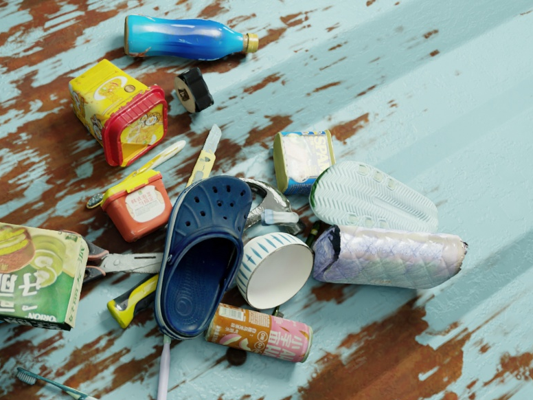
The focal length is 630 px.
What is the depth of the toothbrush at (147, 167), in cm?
96.3
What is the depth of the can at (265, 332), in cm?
89.6
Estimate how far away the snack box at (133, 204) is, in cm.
91.5
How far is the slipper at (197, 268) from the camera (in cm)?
86.0
